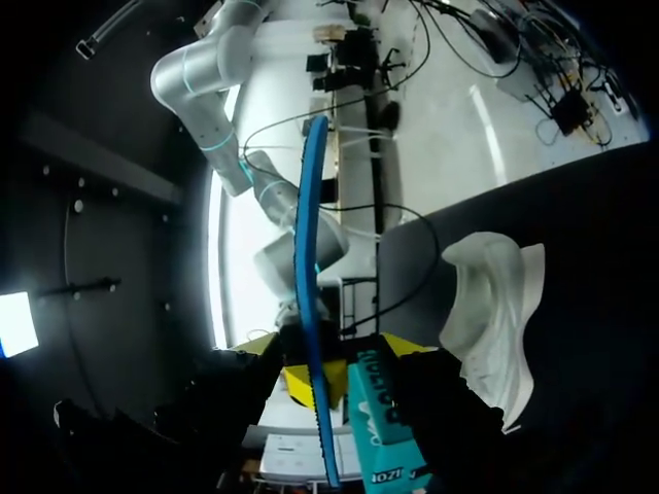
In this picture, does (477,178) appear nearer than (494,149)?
No

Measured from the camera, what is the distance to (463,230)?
0.324 m

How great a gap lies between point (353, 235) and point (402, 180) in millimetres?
1094

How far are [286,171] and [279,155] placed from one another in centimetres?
30.3

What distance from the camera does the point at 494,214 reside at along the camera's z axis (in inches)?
9.56

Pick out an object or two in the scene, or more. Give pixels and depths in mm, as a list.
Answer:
- insole [308, 257]: 98 mm

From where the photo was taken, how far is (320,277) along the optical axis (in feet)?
10.272

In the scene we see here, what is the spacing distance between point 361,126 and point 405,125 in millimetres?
1286

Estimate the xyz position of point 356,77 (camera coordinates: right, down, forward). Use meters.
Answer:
(0.360, -2.364, 2.221)

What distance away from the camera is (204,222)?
2.626 metres

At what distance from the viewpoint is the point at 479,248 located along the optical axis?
18.1cm

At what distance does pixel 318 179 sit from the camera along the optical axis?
0.323ft

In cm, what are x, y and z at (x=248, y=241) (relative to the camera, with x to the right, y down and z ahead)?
(-120.8, -16.7, 307.1)

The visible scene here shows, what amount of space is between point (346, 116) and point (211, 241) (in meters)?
2.877

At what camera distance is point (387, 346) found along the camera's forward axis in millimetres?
93

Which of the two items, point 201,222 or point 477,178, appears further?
point 201,222

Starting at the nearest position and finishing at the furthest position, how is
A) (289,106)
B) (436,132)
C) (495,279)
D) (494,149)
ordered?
(495,279)
(494,149)
(436,132)
(289,106)

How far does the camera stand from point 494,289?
6.46 inches
